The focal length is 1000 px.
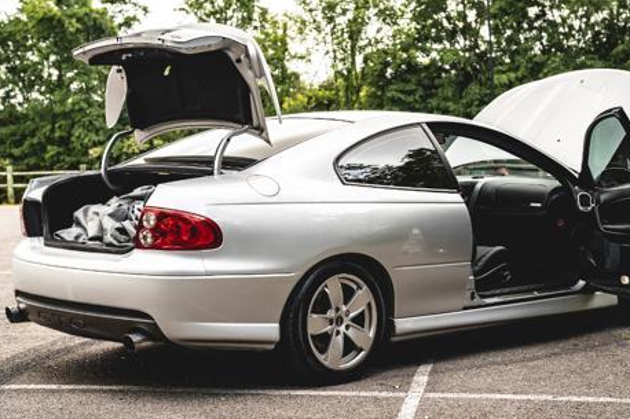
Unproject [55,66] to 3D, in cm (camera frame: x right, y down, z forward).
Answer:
(-1325, -732, 5139)

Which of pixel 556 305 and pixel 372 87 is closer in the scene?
pixel 556 305

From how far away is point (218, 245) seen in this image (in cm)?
497

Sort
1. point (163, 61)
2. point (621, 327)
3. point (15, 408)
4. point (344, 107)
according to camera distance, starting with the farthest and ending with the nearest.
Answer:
point (344, 107) > point (621, 327) > point (163, 61) > point (15, 408)

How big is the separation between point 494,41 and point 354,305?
151 ft

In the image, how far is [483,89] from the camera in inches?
1842

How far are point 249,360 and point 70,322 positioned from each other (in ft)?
4.00

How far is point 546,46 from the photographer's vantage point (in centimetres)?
4910

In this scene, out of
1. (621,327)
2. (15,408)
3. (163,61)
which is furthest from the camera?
(621,327)

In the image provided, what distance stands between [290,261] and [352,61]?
45746 mm

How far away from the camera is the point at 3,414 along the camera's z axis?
15.9ft

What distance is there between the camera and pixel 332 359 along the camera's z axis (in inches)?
209

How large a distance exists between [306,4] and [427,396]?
46.7 metres

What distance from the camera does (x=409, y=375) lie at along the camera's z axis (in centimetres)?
554

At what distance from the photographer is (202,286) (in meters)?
4.93

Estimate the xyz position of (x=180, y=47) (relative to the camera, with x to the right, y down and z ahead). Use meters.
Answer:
(-0.69, -0.84, 5.15)

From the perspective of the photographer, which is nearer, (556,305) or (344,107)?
(556,305)

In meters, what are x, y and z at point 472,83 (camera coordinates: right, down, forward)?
(7.60, -6.11, 47.86)

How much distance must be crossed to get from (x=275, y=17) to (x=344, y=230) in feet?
153

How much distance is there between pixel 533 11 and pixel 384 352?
45.7 m

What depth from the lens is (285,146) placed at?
18.2 feet

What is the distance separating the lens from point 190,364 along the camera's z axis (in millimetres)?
5948

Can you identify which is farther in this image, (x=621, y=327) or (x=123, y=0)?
(x=123, y=0)
